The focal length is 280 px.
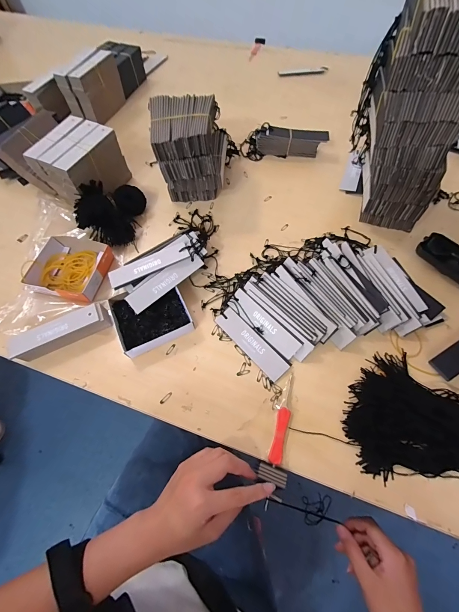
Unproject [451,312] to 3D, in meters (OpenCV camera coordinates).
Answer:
(0.332, 0.009, 0.418)

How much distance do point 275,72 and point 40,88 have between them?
23.62 inches

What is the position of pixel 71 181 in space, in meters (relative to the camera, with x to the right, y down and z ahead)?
(-0.264, -0.207, 0.467)

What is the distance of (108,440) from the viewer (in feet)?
3.288

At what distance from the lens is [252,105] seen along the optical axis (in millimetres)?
697

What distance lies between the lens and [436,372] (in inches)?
14.80

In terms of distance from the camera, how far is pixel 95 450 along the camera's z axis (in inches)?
39.40

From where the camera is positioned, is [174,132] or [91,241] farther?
[91,241]

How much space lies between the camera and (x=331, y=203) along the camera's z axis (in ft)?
1.759

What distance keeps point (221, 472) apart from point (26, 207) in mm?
597

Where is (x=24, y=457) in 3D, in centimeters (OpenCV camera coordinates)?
(-75.9, 56.2, 103.7)

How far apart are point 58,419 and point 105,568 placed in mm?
939

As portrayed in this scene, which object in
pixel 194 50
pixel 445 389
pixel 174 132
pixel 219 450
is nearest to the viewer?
pixel 219 450

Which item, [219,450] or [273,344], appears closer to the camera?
[219,450]

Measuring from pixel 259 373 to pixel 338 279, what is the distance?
189mm

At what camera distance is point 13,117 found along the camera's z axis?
1.910 ft

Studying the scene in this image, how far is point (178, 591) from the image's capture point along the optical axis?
0.365 metres

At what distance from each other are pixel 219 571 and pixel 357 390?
0.347 metres

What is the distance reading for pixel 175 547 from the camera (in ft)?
0.967

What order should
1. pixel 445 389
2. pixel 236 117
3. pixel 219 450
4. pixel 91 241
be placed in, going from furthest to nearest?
pixel 236 117, pixel 91 241, pixel 445 389, pixel 219 450

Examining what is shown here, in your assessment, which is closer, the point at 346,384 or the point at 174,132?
the point at 346,384

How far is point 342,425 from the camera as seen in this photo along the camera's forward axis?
35.2 centimetres

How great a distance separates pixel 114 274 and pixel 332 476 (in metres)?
0.402
